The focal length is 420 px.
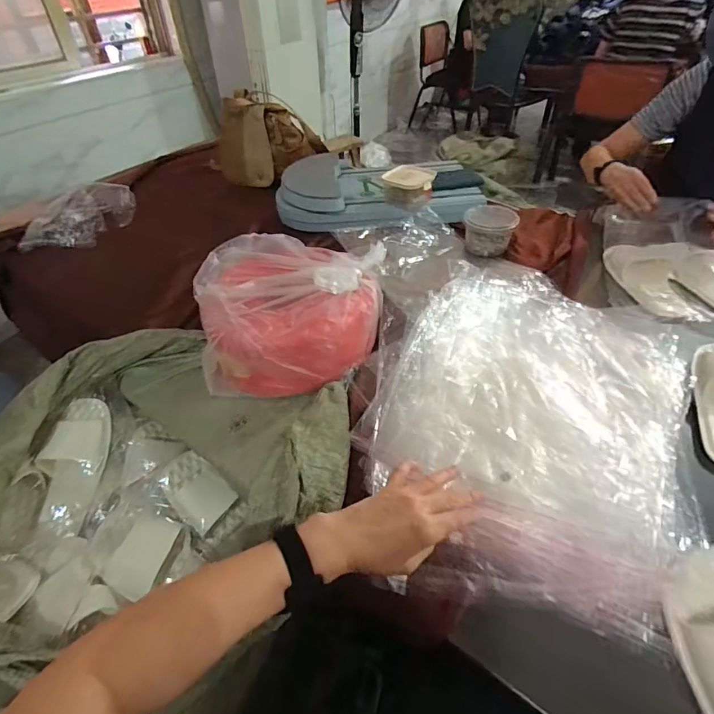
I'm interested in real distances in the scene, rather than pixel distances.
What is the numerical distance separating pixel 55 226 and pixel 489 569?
42.70 inches

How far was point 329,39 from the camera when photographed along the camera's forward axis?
2.134 metres

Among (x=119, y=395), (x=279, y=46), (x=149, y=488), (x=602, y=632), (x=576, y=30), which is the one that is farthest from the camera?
(x=576, y=30)

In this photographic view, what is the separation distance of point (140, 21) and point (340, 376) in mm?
2058

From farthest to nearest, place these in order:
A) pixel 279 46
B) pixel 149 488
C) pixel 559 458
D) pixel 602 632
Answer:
pixel 279 46
pixel 149 488
pixel 559 458
pixel 602 632

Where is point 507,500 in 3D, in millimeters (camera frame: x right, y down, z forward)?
(170, 163, 520)

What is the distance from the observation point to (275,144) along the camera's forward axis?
3.795 feet

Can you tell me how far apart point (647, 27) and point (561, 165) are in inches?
29.32

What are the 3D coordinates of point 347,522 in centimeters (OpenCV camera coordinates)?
(-1.1, 15.8, 42.3)

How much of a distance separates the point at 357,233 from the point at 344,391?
0.422 meters

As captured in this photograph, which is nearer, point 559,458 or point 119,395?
point 559,458

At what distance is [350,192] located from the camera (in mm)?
1009

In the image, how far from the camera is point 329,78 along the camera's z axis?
228.1 centimetres

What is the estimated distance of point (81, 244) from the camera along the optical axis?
0.956 meters

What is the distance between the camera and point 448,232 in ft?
3.264

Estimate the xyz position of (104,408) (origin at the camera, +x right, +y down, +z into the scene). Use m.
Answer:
(-0.424, 0.085, 0.682)

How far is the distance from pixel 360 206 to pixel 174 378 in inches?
22.36

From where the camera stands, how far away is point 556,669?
481 millimetres

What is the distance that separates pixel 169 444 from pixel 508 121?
255.4 centimetres

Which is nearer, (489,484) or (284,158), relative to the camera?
(489,484)

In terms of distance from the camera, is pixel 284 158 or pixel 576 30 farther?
pixel 576 30

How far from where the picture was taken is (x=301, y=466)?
558mm

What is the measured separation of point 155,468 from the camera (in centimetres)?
64.1
